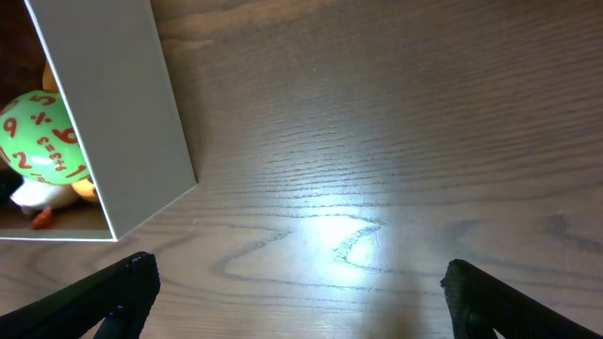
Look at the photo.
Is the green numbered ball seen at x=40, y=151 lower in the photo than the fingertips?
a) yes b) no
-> b) no
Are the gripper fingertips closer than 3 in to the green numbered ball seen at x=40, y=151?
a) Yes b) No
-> b) No
